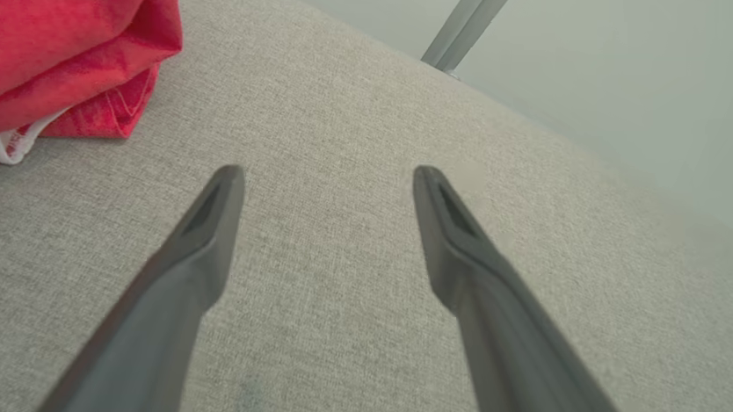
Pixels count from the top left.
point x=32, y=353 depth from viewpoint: 13.8 centimetres
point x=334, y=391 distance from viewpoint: 18.3 centimetres
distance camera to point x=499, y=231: 29.1 centimetres
